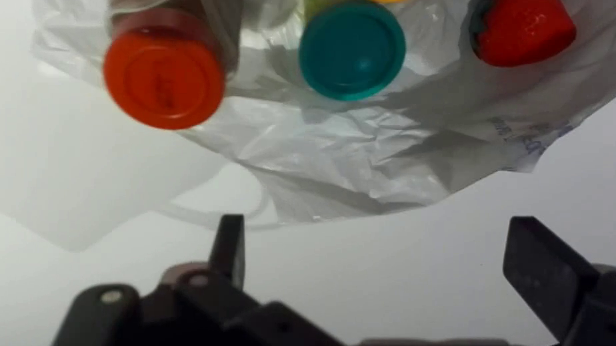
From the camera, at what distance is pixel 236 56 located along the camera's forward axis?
20.8cm

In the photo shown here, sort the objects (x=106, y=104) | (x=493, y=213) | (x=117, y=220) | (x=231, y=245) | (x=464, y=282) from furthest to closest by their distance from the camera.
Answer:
(x=464, y=282), (x=493, y=213), (x=117, y=220), (x=106, y=104), (x=231, y=245)

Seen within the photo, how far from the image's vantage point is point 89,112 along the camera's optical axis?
30.8cm

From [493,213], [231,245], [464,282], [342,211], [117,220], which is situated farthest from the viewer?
[464,282]

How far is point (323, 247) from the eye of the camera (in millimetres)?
424

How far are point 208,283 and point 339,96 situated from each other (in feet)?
0.456

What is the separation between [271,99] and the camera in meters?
0.230

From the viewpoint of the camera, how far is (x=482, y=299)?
49.6 cm

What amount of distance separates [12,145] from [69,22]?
0.152m

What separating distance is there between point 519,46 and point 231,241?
193mm

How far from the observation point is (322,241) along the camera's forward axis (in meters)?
0.418

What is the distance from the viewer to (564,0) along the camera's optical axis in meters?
0.260

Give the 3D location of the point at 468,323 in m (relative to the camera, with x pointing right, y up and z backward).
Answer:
(0.168, -0.159, -0.527)

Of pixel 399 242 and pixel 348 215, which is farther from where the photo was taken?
pixel 399 242

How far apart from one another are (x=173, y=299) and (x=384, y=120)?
0.502 feet

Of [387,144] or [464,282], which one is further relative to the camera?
[464,282]

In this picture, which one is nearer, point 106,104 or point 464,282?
point 106,104

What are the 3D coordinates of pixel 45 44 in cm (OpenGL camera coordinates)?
(-12.3, 6.0, -22.4)

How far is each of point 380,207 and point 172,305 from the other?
5.36 inches

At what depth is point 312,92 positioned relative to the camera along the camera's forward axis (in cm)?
24.2

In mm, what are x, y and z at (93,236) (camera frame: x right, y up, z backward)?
(-175, -52, -391)

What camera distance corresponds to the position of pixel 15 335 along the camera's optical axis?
0.487 meters

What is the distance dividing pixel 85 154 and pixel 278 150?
0.576ft
